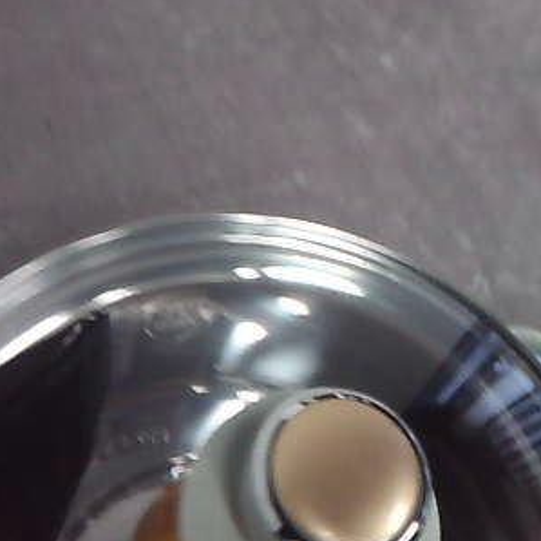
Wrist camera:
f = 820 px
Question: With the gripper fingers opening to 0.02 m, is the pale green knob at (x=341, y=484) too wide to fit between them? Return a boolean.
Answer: true

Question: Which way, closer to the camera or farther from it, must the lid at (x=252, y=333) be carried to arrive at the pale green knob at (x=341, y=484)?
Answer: closer

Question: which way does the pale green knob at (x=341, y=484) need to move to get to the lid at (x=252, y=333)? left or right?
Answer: left

